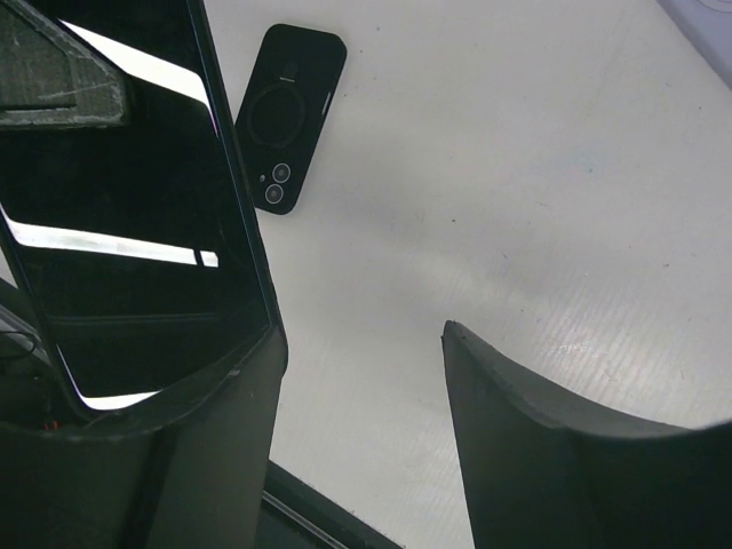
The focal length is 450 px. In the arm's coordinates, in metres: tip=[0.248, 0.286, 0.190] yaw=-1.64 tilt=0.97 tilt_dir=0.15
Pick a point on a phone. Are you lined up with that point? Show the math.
Phone: at (299, 68)
Where the gripper would land, going straight down: (444, 318)
Gap right in the image ~ -0.111 m
Gap up in the image ~ 0.201 m
Image right, in the arm's axes = (cos(yaw), sin(yaw)) = (cos(-1.64), sin(-1.64)) = (-0.069, -0.998)
Image up, in the arm's axes = (-sin(yaw), cos(yaw)) = (0.998, -0.069)
Move = gap right * image right + gap up * image up = -0.111 * (-0.069, -0.998) + 0.201 * (0.998, -0.069) = (0.208, 0.097) m
Target = tip + move = (0.248, 0.286) + (0.208, 0.097) = (0.456, 0.383) m
Distance to move = sqrt(0.208**2 + 0.097**2) = 0.230 m
Lined up (within 0.02 m)? 0.230 >= 0.02, so no
